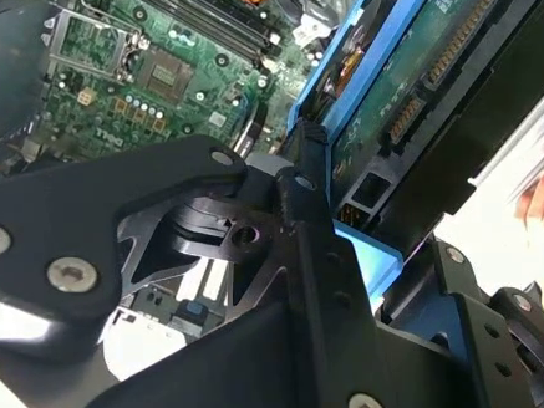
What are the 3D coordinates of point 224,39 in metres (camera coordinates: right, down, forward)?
(-0.038, -0.136, 0.412)

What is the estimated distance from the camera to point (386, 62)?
0.14 m

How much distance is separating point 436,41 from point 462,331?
6.5 centimetres

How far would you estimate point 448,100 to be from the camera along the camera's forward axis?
0.11 metres

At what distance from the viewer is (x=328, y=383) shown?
64 mm

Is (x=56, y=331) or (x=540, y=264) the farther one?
(x=540, y=264)

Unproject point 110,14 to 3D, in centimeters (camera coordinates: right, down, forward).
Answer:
(-13.2, -15.6, 41.7)

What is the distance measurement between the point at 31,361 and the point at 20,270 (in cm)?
1.2

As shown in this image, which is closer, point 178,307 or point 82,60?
point 178,307

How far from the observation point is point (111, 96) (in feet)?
1.50

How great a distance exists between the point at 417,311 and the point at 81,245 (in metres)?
0.08

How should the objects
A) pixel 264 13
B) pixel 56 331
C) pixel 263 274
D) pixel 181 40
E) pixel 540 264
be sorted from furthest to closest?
pixel 540 264
pixel 181 40
pixel 264 13
pixel 263 274
pixel 56 331

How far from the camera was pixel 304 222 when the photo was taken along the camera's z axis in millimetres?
103

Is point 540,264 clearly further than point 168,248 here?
Yes

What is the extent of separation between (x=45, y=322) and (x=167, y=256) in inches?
1.74

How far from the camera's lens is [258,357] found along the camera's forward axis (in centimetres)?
7.3

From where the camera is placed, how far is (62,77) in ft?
1.46

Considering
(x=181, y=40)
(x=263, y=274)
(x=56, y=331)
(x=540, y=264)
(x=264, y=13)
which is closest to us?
(x=56, y=331)

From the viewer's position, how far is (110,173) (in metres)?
0.09

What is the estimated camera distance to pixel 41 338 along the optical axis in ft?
0.21

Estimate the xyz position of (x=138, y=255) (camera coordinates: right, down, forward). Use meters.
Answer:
(-0.026, 0.010, 0.099)

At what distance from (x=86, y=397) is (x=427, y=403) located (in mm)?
50

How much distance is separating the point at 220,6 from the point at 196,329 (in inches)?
10.14
